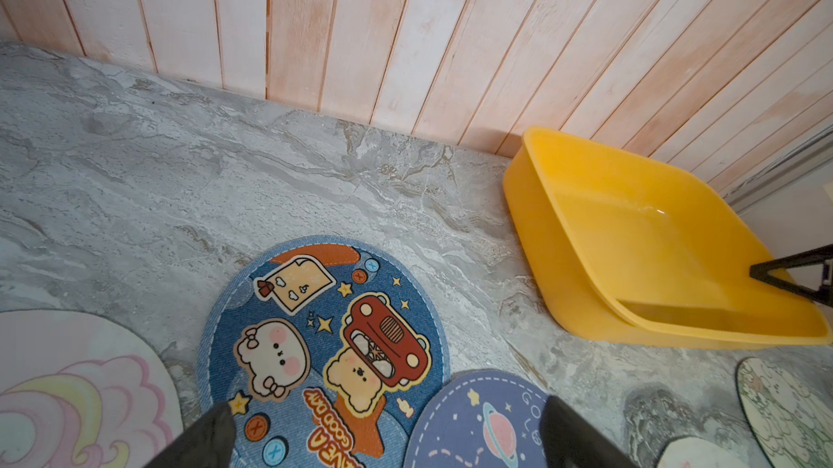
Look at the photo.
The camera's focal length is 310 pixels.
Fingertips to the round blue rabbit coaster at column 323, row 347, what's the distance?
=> 142 millimeters
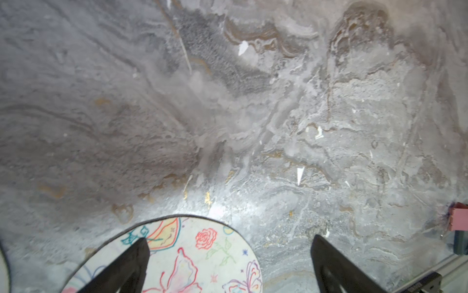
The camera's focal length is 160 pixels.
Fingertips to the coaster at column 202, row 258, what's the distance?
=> 73 millimeters
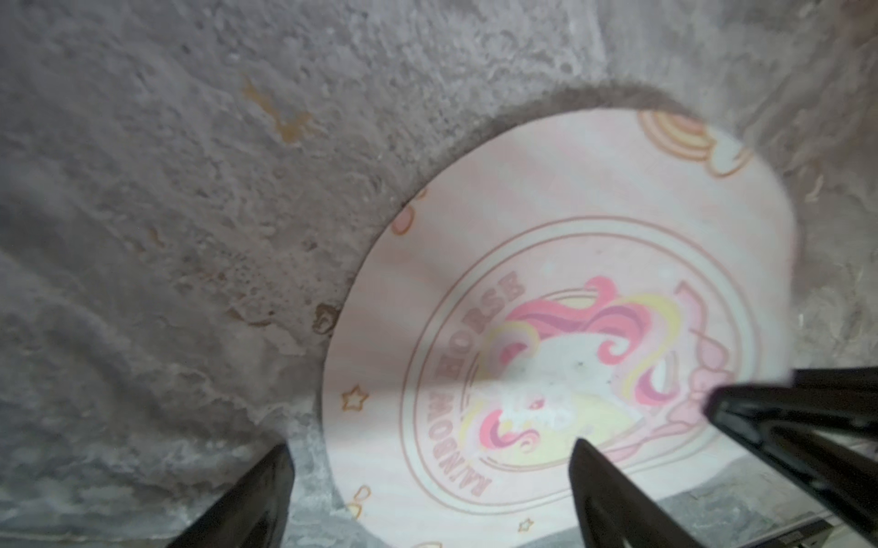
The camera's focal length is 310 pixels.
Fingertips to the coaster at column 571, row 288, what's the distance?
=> 69 millimeters
